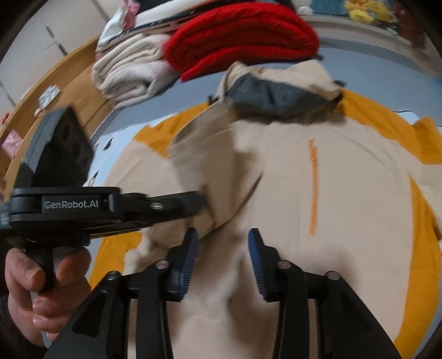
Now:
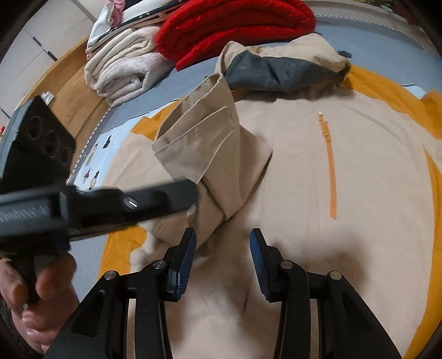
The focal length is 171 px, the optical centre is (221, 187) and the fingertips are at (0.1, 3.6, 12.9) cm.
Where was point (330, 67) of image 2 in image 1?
[324, 96]
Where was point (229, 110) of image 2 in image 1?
[232, 132]
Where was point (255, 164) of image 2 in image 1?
[246, 181]
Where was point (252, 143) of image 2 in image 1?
[245, 162]
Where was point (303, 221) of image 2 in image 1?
[285, 235]
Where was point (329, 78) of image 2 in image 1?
[322, 105]
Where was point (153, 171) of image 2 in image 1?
[153, 180]
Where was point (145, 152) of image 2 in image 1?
[146, 161]
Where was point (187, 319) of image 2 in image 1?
[177, 318]
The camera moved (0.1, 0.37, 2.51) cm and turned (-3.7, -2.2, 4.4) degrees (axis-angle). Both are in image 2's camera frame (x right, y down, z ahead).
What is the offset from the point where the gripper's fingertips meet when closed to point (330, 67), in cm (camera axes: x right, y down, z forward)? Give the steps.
Same point in image 1: (324, 96)
Lens distortion: too large to triangulate
Estimated depth ≈ 16.1 cm
Right of the camera ≈ 15.6 cm
Down from the camera ≈ -17.1 cm
Offset = (right, down, depth) - fingertips = (15.6, -17.1, 16.1) - (0.1, 3.6, 12.9) = (15.5, -20.7, 3.2) cm
Between the fingers? no
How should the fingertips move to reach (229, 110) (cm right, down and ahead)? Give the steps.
Same point in image 1: (232, 132)
Lens distortion: too large to triangulate
Estimated depth ≈ 14.0 cm
Right of the camera ≈ 0.7 cm
Down from the camera ≈ -6.7 cm
Offset = (right, down, depth) - fingertips = (0.7, -6.7, 14.0) - (0.1, 3.6, 12.9) = (0.6, -10.3, 1.1) cm
Between the fingers? no
